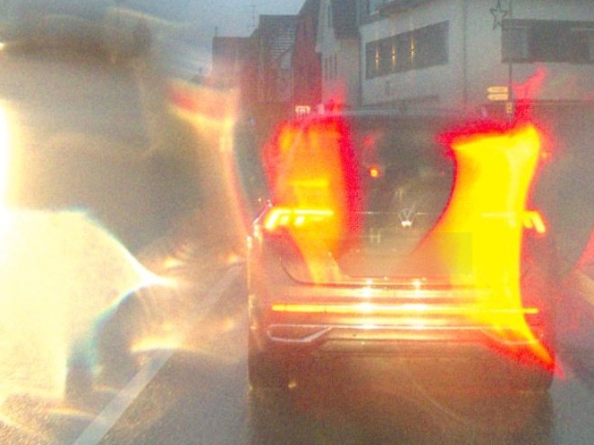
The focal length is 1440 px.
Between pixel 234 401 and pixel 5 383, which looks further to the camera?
pixel 5 383

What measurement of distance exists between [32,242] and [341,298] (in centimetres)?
1126

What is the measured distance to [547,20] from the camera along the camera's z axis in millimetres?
59691

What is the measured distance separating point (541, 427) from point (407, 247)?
1137 mm

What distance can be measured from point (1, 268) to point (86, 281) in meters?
1.94

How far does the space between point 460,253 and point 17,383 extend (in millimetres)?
2807

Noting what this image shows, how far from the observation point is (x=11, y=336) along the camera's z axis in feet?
34.7

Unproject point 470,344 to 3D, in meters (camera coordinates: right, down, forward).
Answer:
(0.92, 0.62, 7.66)

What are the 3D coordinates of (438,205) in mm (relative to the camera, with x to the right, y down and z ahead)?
(765, -89, 7743)

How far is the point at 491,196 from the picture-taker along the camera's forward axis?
7757 millimetres

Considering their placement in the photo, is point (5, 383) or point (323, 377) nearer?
point (323, 377)

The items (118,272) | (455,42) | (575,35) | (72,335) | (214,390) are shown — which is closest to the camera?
(214,390)

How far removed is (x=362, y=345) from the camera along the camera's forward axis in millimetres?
7692

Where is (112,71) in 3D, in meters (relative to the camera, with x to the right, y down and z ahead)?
(-2.01, -1.56, 15.77)

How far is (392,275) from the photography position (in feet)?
25.4

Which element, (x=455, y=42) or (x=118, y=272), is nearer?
(x=118, y=272)

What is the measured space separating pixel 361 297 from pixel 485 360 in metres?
0.73

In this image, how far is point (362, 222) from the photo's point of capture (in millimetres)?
7749

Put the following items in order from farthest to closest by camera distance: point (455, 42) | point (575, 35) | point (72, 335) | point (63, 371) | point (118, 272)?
point (575, 35), point (455, 42), point (118, 272), point (72, 335), point (63, 371)

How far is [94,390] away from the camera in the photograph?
8.42 m

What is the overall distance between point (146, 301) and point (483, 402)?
5.15 meters

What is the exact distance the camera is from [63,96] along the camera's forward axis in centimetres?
1583

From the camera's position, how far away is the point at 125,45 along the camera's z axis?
51.1ft
